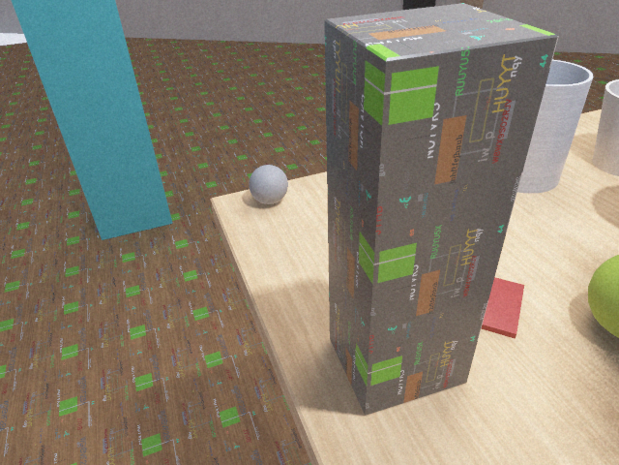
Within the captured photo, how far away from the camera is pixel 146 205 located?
168.5 cm

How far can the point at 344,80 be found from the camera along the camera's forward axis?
20.5 centimetres

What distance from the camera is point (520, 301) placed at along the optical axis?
1.178 ft

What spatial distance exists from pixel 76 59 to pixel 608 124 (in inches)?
53.52

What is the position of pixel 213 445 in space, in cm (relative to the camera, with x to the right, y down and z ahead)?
(-21.7, 47.9, 106.6)

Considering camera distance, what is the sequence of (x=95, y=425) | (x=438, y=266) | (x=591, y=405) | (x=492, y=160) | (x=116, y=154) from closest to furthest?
(x=492, y=160) < (x=438, y=266) < (x=591, y=405) < (x=95, y=425) < (x=116, y=154)

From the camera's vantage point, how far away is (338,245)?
0.879 feet

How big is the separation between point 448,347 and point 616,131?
0.354 metres

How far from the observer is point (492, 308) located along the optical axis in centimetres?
35.5

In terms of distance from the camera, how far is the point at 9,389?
1204 mm

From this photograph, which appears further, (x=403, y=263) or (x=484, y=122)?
(x=403, y=263)

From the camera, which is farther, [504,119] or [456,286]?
[456,286]

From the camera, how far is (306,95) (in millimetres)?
2766

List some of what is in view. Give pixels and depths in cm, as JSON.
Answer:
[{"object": "ball", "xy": [268, 184], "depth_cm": 46.2}]

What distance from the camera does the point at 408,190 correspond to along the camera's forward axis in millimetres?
200

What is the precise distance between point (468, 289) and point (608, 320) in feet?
0.442

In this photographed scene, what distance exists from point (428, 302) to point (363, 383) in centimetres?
6.9

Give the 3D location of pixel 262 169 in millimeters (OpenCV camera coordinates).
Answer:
(-46, -63, 468)
